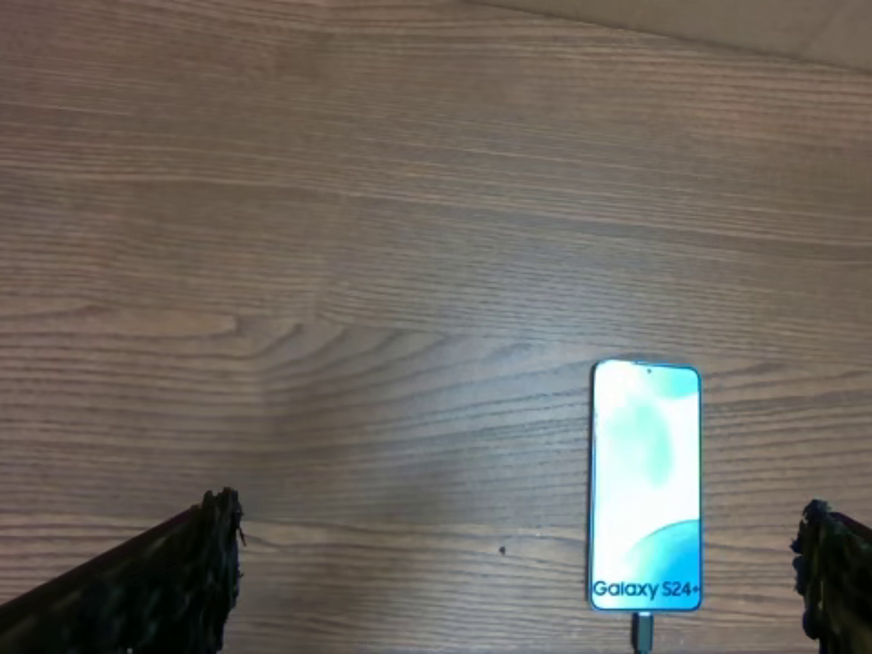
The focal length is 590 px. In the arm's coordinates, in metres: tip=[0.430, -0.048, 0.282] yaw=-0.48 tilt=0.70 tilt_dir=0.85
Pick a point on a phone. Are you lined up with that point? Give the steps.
Phone: at (645, 551)
Going straight down, the gripper lands at: (434, 478)
Gap right in the image: about 0.134 m
Gap up in the image: about -0.045 m
Image right, in the arm's axes = (cos(yaw), sin(yaw)) = (cos(-0.48), sin(-0.48)) = (0.887, -0.462)
Image up, in the arm's axes = (-sin(yaw), cos(yaw)) = (0.462, 0.887)
Move = gap right * image right + gap up * image up = 0.134 * (0.887, -0.462) + (-0.045) * (0.462, 0.887) = (0.098, -0.102) m
New position = tip + move = (0.430, -0.048) + (0.098, -0.102) = (0.528, -0.150) m
Length of the move = sqrt(0.098^2 + (-0.102)^2) = 0.141 m
Lined up (within 0.02 m)? 0.141 >= 0.02, so no
